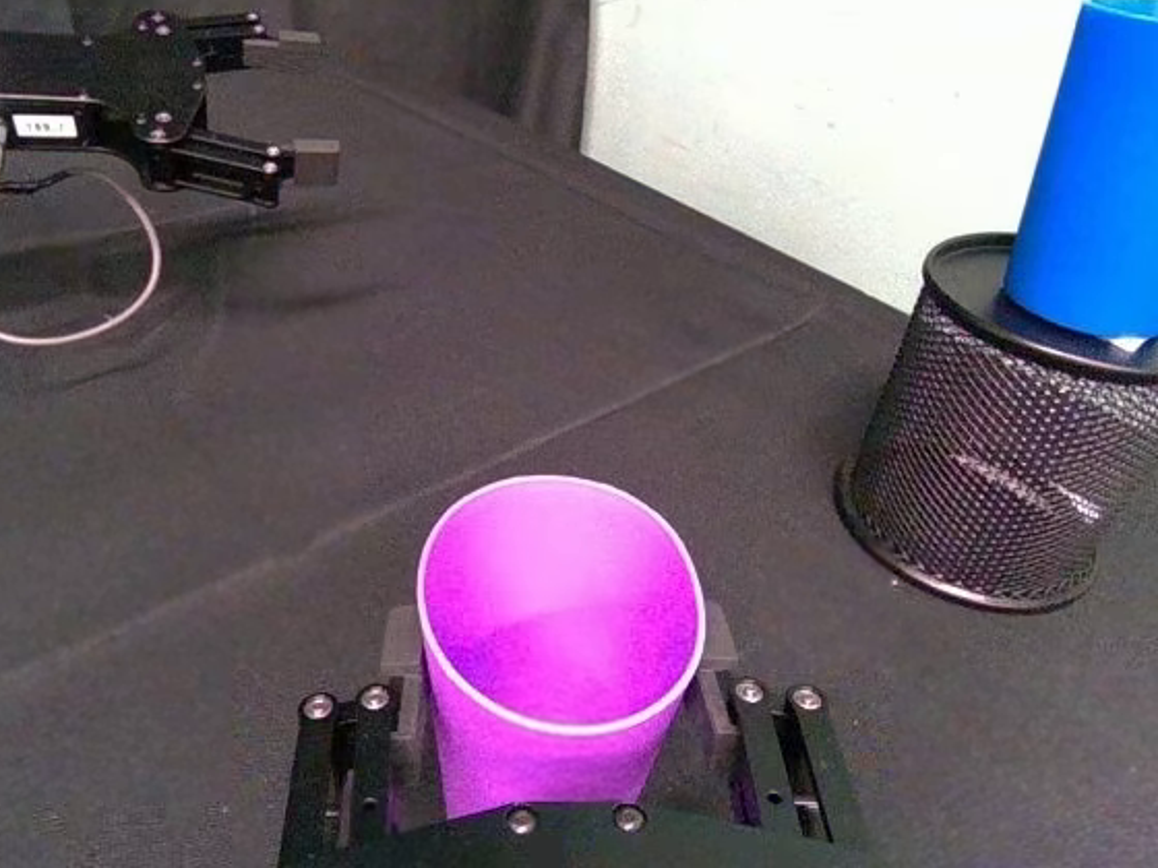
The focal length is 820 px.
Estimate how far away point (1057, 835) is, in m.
0.21
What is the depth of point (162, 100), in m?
0.32
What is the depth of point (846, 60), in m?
0.70
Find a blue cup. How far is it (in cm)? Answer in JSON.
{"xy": [1082, 269], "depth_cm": 22.3}
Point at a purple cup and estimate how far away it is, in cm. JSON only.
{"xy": [559, 583], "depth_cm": 17.3}
